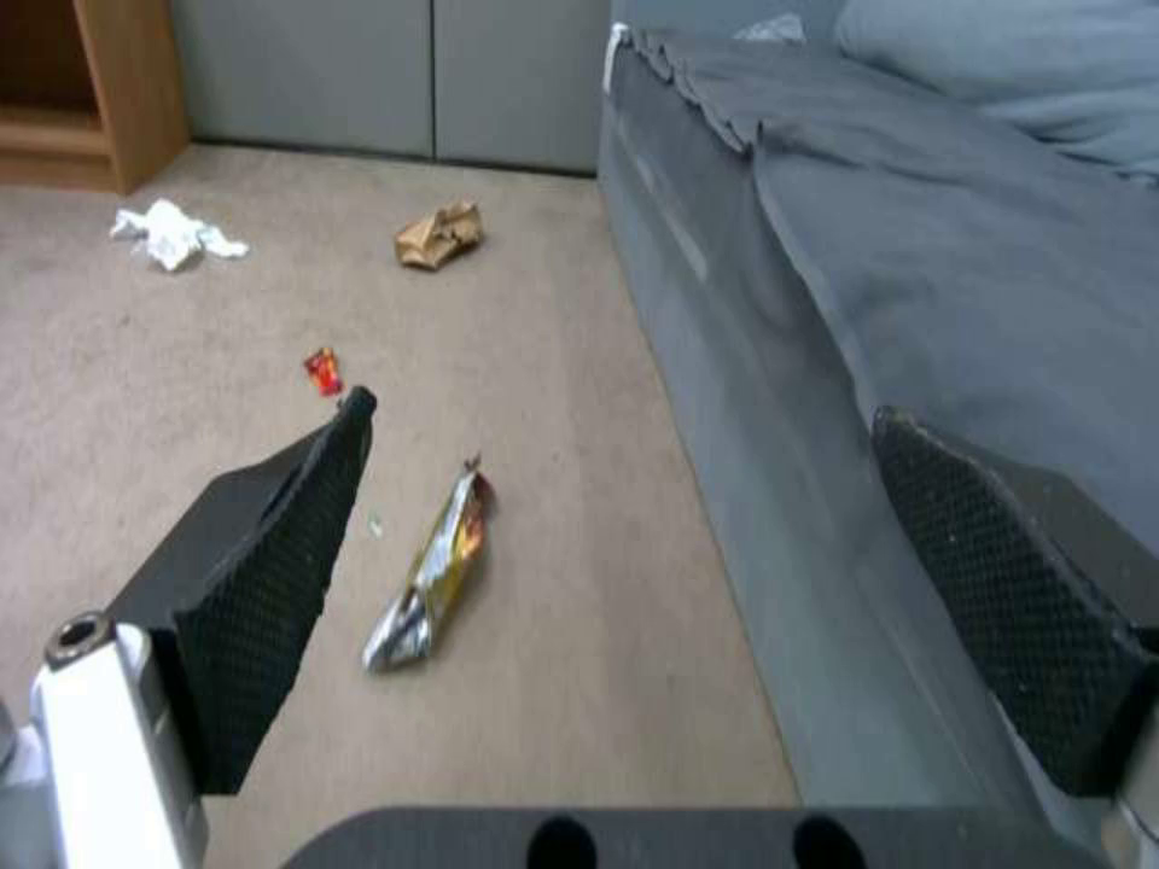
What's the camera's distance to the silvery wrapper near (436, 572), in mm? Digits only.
518
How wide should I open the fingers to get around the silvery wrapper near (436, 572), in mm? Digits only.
47
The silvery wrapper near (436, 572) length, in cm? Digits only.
19.3
